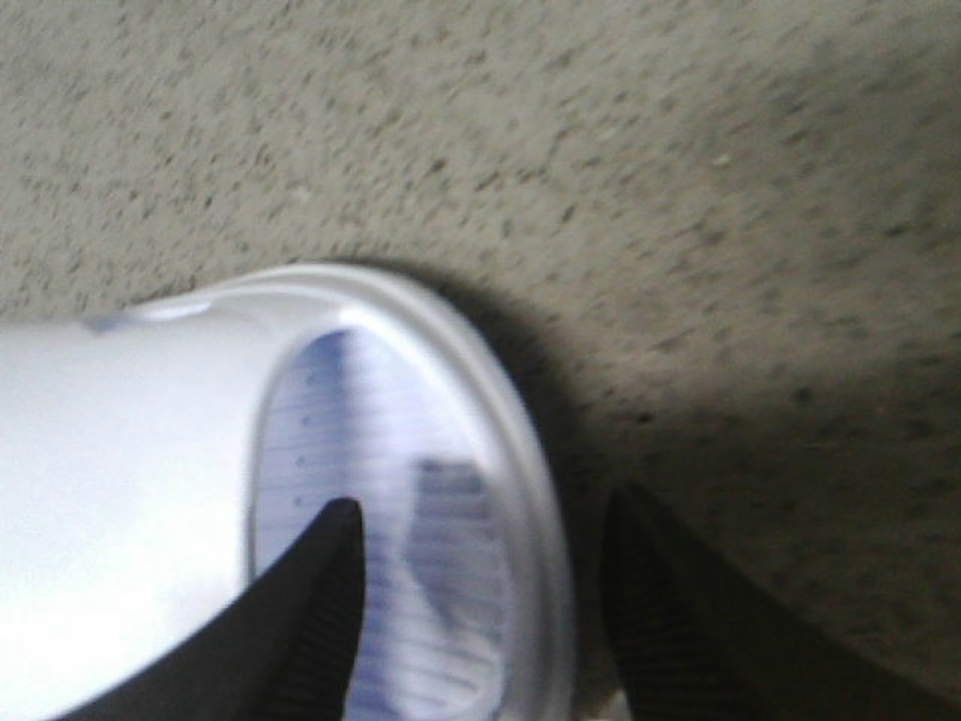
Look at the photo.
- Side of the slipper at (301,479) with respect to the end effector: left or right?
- Left!
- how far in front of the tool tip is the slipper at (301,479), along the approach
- Still 2.5 cm.
